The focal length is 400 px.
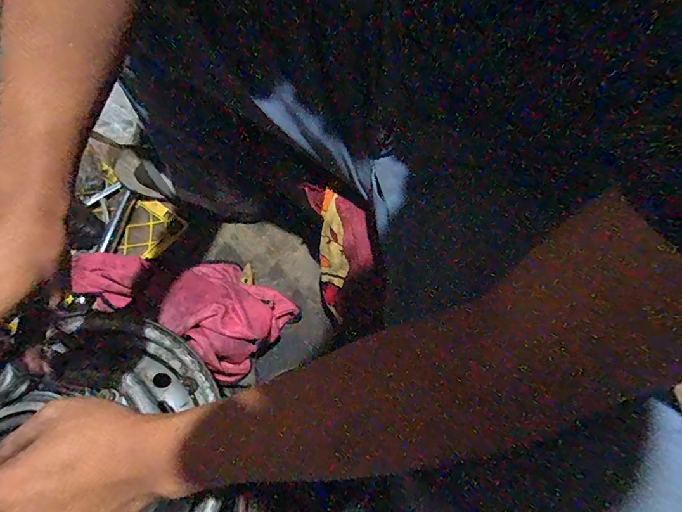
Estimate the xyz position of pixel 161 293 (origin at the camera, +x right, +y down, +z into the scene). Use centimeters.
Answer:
(-28.5, 6.0, 63.5)

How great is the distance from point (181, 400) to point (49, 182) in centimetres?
31.5

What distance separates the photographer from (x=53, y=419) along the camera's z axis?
0.27m

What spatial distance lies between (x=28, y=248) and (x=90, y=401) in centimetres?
12.1

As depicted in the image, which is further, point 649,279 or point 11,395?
point 11,395

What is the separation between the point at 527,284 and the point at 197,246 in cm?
57.6

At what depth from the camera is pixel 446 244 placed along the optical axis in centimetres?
39.6

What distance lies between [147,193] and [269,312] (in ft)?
1.16

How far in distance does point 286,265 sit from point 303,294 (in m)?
0.06

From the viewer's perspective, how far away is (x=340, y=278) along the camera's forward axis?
57.0 cm

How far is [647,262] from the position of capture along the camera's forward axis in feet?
0.86

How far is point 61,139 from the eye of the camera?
303 mm

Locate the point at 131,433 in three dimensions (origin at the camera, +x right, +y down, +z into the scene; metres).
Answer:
(-0.141, 0.120, 0.270)

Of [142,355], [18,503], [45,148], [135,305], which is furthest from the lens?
[135,305]

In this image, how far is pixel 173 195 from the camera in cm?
75.4

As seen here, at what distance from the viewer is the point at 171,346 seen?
51.5 cm

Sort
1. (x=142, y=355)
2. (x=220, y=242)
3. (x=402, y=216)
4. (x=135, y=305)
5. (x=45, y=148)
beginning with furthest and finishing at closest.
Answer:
(x=220, y=242) > (x=135, y=305) > (x=142, y=355) > (x=402, y=216) > (x=45, y=148)

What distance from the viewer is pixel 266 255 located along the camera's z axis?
728 millimetres

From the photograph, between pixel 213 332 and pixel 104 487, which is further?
pixel 213 332

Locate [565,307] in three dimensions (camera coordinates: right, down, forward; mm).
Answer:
(165, 38, 294)

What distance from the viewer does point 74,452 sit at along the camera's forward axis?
0.857 ft

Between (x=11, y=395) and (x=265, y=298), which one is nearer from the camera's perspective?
(x=11, y=395)

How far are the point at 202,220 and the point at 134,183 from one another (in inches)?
5.52
